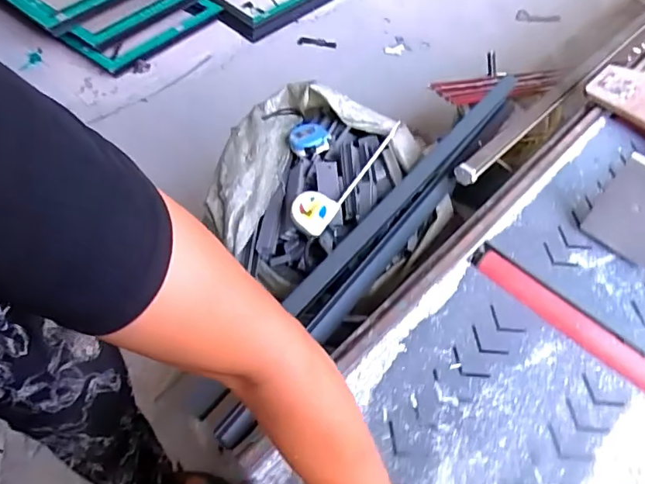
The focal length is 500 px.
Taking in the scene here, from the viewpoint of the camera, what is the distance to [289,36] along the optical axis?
2.244 meters

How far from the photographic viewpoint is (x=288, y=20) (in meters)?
2.265

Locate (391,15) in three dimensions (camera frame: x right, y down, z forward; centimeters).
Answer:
(33.0, -106.9, 235.0)

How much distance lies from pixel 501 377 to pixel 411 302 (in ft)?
0.478

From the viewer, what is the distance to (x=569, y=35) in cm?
230.4

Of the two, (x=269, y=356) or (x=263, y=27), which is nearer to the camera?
(x=269, y=356)

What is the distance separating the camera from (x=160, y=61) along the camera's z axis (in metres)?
2.214

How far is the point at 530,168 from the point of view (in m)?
0.796

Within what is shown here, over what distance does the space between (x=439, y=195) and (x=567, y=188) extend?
0.204 metres

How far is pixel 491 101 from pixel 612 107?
0.691ft

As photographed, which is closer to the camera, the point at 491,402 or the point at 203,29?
the point at 491,402

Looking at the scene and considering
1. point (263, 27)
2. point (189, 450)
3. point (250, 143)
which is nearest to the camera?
point (250, 143)

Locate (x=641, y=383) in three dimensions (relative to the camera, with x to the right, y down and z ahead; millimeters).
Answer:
(403, 178, 613)

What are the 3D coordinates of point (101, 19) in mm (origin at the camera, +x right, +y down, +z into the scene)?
(-958, -966, 2218)

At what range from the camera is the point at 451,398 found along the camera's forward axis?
0.602 meters

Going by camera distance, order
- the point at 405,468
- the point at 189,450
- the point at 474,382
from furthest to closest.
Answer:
the point at 189,450, the point at 474,382, the point at 405,468

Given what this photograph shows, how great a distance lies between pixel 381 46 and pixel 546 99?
143.5cm

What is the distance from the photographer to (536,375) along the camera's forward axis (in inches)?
24.51

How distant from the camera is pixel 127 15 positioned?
7.402 feet

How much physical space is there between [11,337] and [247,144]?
500 mm

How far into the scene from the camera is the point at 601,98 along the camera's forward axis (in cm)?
87.2

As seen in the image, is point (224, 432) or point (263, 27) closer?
point (224, 432)

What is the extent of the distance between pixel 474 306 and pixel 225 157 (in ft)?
1.752
